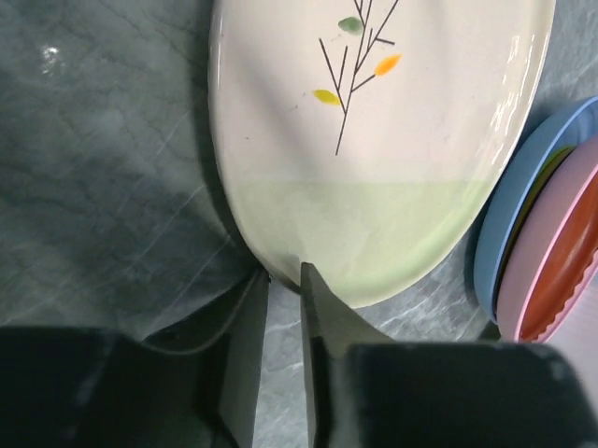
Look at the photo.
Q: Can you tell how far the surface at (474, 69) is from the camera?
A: Around 19.6 centimetres.
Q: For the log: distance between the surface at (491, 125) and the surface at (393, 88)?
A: Just about 10.4 centimetres.
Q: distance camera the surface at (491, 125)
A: I'd estimate 22.7 centimetres.
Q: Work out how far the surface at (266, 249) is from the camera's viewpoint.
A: 14.6 centimetres, roughly.
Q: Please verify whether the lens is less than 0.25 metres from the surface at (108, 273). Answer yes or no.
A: yes
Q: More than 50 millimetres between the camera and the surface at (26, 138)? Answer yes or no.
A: yes
